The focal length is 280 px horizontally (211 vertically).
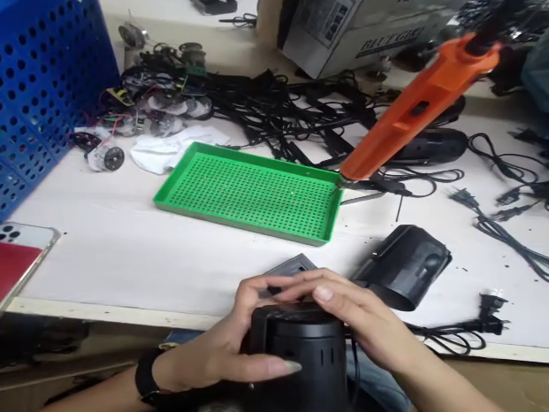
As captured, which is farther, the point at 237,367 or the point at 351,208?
the point at 351,208

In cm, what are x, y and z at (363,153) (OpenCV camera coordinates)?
(8.0, -6.3, 27.1)

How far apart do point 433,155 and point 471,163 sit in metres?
0.12

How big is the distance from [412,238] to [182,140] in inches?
14.85

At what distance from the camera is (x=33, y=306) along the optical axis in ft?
1.00

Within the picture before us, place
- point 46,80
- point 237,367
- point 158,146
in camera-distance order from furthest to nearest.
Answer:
point 158,146
point 46,80
point 237,367

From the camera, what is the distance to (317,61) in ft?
1.86

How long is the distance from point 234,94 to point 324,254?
15.91 inches

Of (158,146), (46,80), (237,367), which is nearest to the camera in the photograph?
(237,367)

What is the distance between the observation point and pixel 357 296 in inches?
9.80

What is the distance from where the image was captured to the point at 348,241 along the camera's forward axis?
40.8 centimetres

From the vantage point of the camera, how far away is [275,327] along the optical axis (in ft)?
0.70

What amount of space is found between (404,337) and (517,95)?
74.2cm

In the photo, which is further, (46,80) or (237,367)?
(46,80)

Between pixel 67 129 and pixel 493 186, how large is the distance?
0.69m

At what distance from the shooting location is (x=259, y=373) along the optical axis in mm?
186

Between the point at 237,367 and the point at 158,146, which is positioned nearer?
the point at 237,367

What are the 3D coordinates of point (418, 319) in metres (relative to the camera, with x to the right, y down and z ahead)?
(0.178, 0.187, 0.358)

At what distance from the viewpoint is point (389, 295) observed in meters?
0.32

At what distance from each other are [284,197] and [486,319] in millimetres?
323

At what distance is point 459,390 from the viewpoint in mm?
232

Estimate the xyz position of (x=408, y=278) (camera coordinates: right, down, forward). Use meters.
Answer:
(0.143, 0.105, 0.314)

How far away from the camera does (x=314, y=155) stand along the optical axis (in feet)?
1.57
